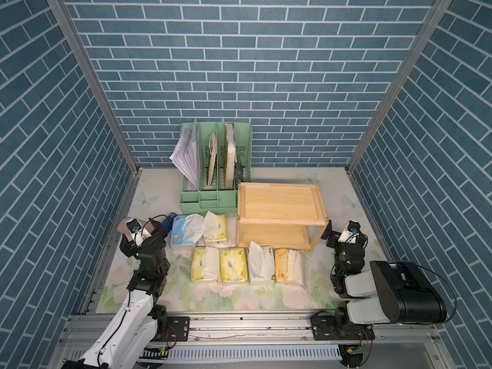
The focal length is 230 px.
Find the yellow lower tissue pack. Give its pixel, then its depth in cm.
(234, 266), 85.4 cm
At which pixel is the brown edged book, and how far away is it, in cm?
(213, 137), 107.4 cm
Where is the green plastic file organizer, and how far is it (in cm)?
(212, 196), 102.1 cm
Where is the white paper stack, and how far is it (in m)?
(185, 155), 0.923 m
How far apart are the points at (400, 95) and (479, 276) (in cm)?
68.2
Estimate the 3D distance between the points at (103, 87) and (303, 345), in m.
1.21
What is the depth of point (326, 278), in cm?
86.7
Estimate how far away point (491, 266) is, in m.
0.59
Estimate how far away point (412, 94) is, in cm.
85.2
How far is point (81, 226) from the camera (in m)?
0.84
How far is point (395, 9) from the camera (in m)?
0.74
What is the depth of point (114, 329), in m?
0.48
